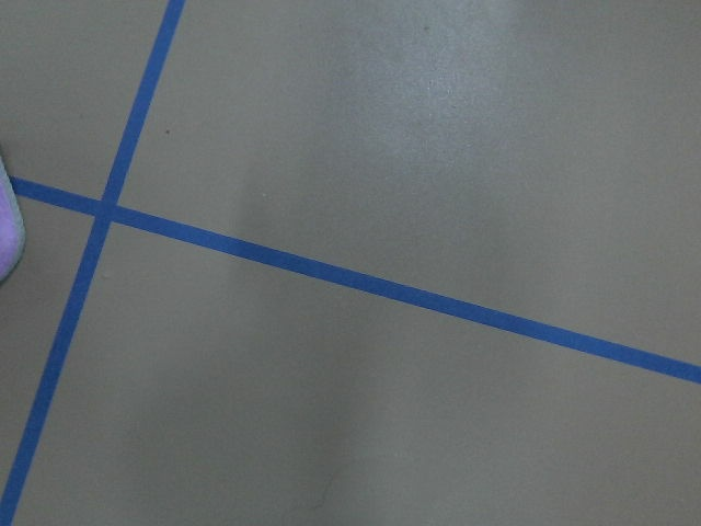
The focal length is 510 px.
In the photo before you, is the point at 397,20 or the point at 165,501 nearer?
the point at 165,501

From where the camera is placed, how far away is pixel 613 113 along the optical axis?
31.4 centimetres

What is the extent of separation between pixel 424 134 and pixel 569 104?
92 millimetres

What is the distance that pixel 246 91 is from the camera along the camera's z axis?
0.312m

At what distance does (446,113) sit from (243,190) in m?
0.133

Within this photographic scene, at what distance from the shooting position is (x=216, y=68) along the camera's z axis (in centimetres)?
31.3

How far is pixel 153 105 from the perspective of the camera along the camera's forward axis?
0.310 metres

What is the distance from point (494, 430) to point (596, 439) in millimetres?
60

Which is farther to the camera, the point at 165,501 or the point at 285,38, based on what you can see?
the point at 285,38

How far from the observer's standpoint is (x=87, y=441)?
0.292 m

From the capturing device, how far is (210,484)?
291 millimetres

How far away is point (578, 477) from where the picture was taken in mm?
294

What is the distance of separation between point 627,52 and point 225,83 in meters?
0.252

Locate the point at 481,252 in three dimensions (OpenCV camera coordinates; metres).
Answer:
(0.078, -0.005, 0.305)

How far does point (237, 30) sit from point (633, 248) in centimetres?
27.8

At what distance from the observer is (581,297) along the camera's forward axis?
11.95 inches

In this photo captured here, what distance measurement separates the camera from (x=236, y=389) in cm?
29.6

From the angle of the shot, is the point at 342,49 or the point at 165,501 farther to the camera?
the point at 342,49

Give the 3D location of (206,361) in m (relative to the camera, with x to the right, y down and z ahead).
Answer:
(-0.085, 0.058, 0.297)

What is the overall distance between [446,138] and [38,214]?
25.0cm

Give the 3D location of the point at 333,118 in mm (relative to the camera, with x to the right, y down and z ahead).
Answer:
(-11, -88, 311)
